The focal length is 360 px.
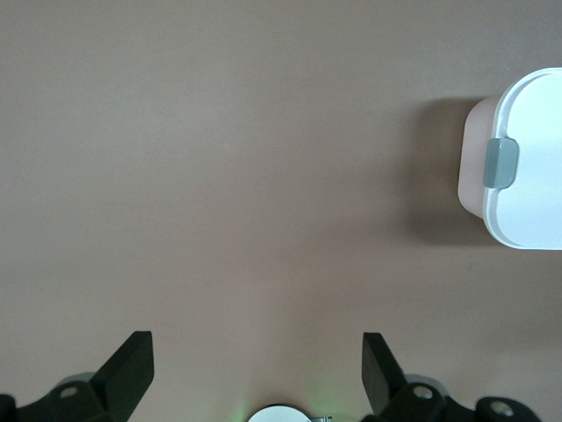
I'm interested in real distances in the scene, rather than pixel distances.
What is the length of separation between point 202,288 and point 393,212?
1.229ft

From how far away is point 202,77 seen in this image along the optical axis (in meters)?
0.59

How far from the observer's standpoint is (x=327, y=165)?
2.032 feet

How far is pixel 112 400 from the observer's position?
116 mm

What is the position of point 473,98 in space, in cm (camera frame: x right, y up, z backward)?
(32.2, 18.8, -59.8)

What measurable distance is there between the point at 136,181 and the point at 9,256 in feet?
0.94

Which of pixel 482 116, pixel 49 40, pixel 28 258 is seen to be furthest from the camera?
pixel 28 258

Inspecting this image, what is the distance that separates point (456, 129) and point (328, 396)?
563 mm

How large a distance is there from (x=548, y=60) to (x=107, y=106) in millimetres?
735

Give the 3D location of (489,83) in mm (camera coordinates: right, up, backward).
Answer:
(347, 212, -592)

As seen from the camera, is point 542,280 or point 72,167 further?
point 542,280

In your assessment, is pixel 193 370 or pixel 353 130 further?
pixel 193 370

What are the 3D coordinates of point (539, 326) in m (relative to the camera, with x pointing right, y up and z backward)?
(0.499, -0.224, -0.680)

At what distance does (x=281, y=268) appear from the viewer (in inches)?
25.84

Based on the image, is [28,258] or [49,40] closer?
[49,40]

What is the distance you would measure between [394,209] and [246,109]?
310 millimetres

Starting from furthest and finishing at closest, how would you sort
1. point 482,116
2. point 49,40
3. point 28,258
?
1. point 28,258
2. point 49,40
3. point 482,116

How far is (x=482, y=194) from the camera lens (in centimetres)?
50.8

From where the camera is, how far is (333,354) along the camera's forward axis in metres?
0.69

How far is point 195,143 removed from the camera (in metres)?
0.61

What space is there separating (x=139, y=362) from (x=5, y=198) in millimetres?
664

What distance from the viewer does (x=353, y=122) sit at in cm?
60.5

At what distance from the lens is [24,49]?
58.1cm
